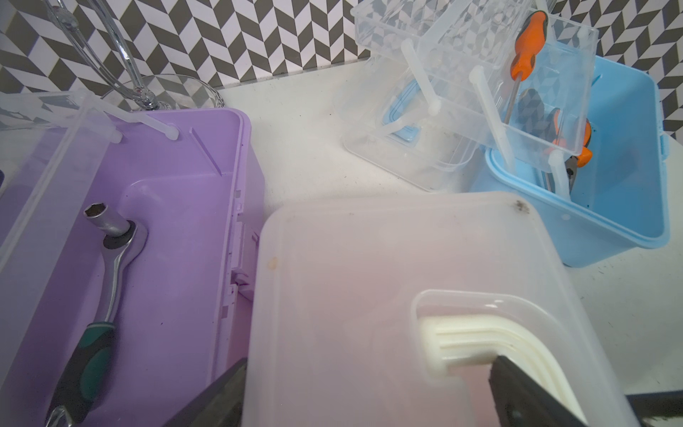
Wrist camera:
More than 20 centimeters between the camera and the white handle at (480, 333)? No.
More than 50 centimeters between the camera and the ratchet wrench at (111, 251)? No.
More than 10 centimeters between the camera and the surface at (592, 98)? Yes.
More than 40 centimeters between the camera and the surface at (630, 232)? No.
